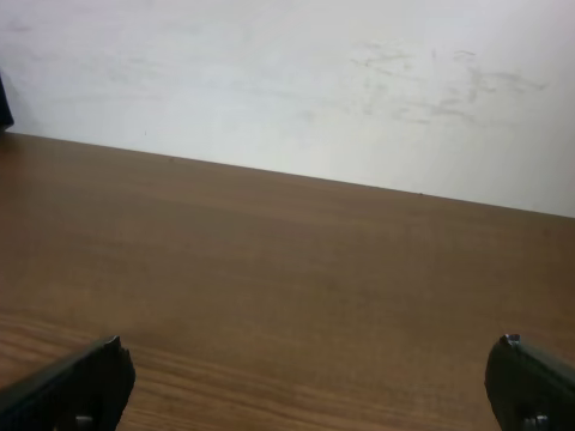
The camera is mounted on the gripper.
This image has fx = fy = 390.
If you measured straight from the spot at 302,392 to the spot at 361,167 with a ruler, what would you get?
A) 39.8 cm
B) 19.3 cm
A)
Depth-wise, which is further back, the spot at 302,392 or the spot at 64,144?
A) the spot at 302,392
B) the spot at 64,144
B)
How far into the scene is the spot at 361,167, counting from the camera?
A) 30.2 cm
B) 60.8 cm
B)
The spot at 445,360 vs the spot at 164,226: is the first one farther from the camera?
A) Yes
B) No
B)
